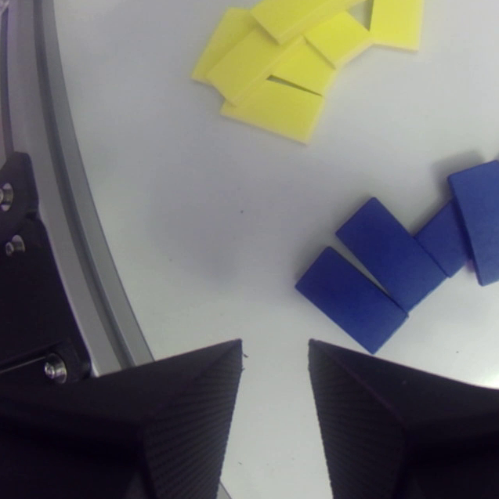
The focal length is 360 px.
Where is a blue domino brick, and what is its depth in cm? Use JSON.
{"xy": [337, 288], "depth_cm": 13.7}
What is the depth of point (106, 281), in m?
0.167
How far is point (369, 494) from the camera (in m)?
0.065
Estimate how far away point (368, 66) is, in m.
0.132
